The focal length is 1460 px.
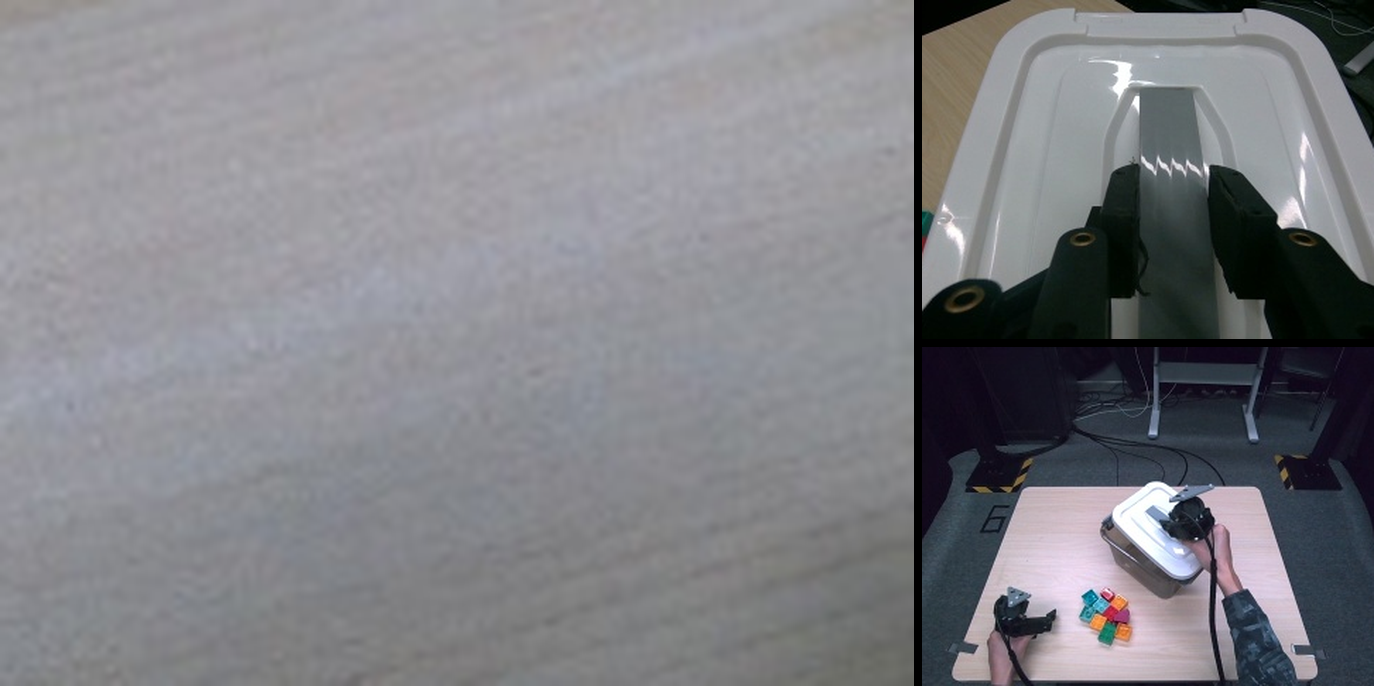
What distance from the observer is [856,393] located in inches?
4.52

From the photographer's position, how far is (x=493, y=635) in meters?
0.10

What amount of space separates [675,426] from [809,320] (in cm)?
1.5

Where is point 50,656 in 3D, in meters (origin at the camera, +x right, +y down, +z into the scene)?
(-0.028, 0.021, 0.096)

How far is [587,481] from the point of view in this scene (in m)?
0.11

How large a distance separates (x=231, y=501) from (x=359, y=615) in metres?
0.01

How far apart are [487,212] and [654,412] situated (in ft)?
0.07

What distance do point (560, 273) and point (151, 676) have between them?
44mm

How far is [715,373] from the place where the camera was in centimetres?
11.4

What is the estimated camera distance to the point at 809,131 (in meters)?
0.13

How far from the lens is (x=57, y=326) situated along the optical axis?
4.25 inches

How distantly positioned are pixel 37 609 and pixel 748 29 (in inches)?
3.02

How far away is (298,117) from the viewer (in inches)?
4.72

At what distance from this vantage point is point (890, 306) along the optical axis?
11.9 centimetres

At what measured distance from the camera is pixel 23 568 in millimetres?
99

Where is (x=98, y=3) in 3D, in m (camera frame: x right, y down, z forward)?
(-0.031, -0.029, 0.123)

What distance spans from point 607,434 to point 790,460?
0.01 m

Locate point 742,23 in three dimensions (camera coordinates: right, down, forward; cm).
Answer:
(2.3, -2.7, 13.0)
